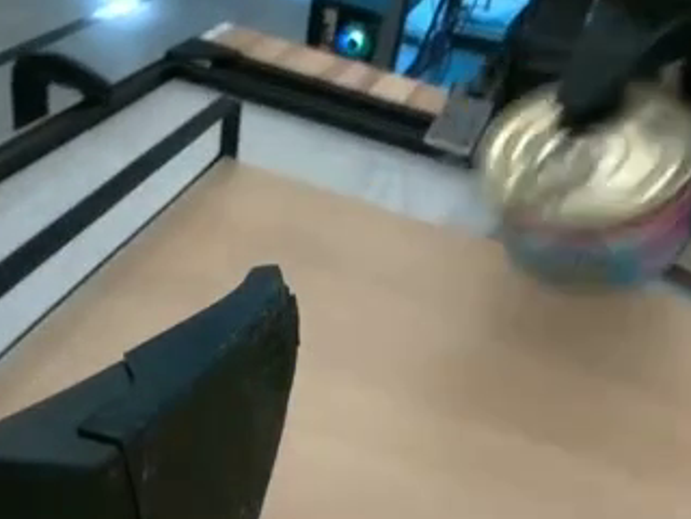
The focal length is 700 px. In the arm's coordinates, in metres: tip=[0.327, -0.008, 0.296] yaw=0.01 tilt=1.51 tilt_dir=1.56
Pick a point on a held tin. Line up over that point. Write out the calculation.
Held tin: at (597, 178)
Where the gripper would land: below the image
Offset right in the image ≈ 0.061 m
Offset up in the image ≈ 0.162 m
Image right, in the arm's axes = (cos(yaw), sin(yaw)) = (cos(0.01), sin(0.01)) = (1.000, 0.010)
Image up, in the arm's axes = (-sin(yaw), cos(yaw)) = (-0.010, 1.000)
Move = offset right · image right + offset up · image up = 0.061 · (1.000, 0.010) + 0.162 · (-0.010, 1.000) = (0.059, 0.163) m
Goal = tip + move = (0.327, -0.008) + (0.059, 0.163) = (0.386, 0.155) m
Distance to move = √(0.059² + 0.163²) = 0.173 m
Lined up before moving (within 0.02 m)? 0.173 ≥ 0.02, so no
